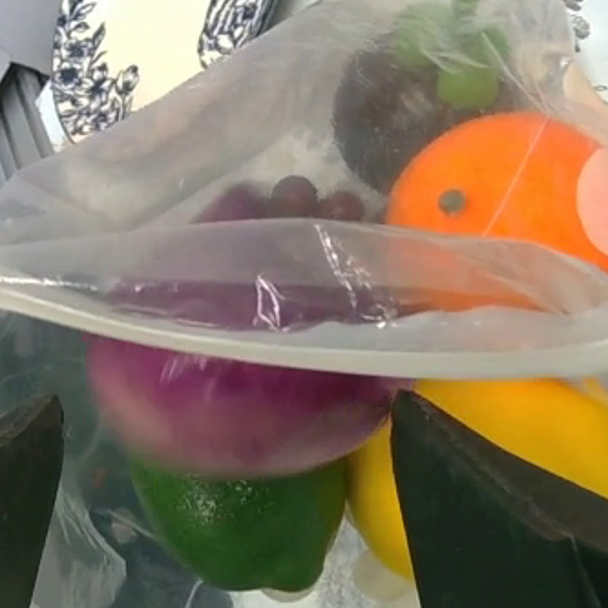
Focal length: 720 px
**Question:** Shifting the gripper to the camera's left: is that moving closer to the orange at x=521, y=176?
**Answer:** no

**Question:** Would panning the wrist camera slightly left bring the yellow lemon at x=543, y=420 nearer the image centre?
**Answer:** no

